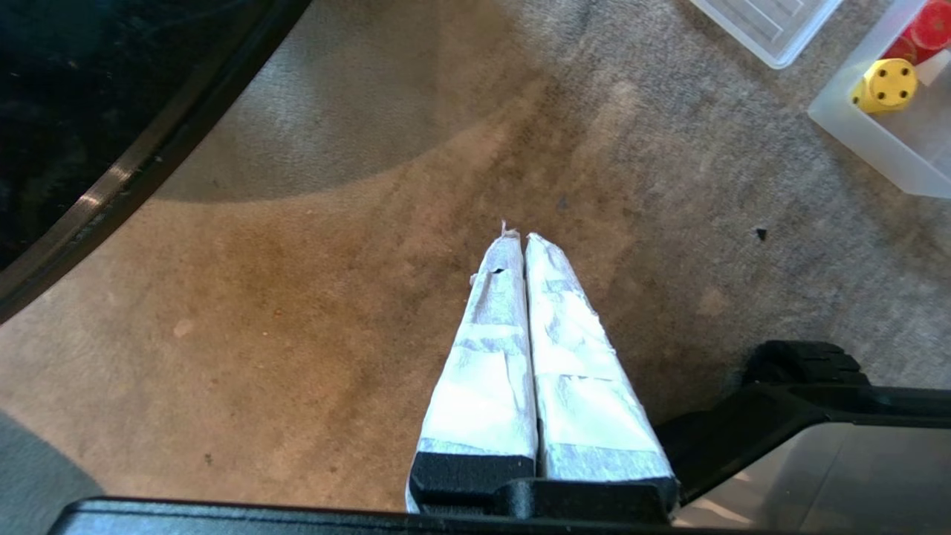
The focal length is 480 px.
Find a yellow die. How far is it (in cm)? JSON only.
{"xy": [885, 83], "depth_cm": 48.8}
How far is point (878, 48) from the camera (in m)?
0.50
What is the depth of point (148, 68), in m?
0.12
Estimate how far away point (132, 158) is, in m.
0.13
